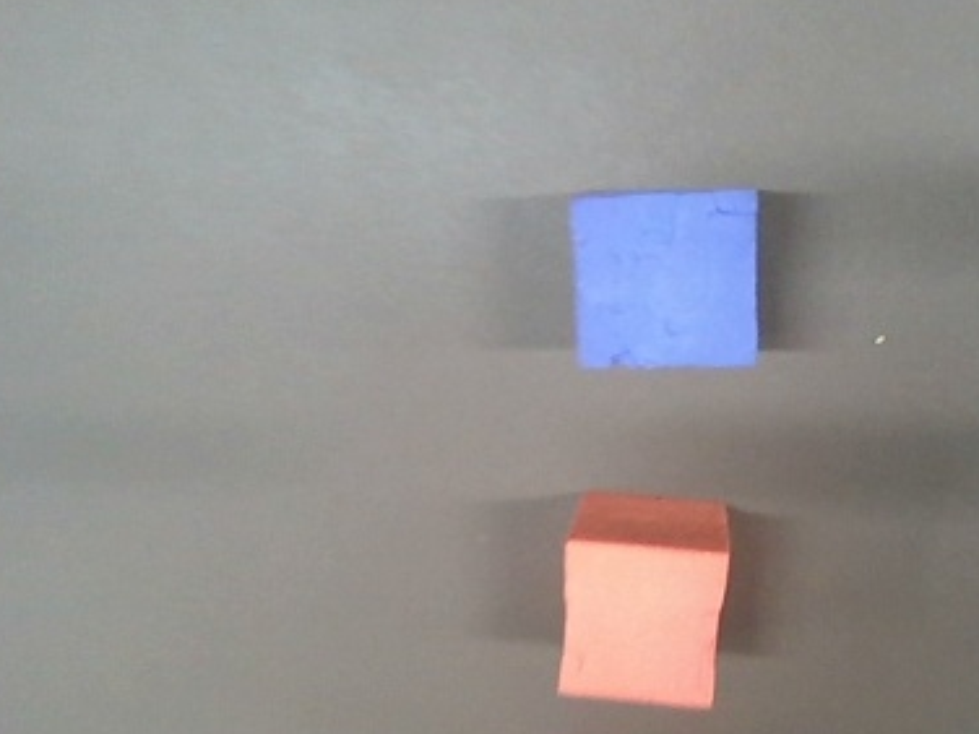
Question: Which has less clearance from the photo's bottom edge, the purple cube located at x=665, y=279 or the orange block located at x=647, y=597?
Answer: The orange block.

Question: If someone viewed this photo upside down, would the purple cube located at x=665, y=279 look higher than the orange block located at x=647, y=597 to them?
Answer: No.

